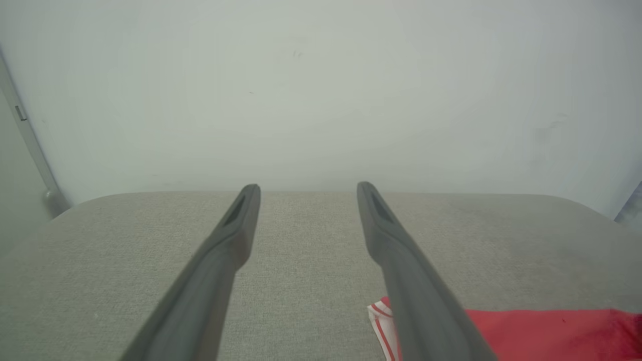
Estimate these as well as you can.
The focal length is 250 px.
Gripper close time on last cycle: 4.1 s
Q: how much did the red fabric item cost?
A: Can't tell from the photo.
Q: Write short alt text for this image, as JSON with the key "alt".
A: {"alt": "Wrist camera view of two gripper fingers over a grey surface, with red and white fabric at the lower right"}
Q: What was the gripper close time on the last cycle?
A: The gripper close time on the last cycle was 4.1 s.
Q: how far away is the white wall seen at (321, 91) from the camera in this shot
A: 600 millimetres
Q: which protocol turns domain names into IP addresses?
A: DNS
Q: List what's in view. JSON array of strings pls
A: ["two gripper fingers", "red fabric with white trim", "grey textured surface", "white wall or panel"]
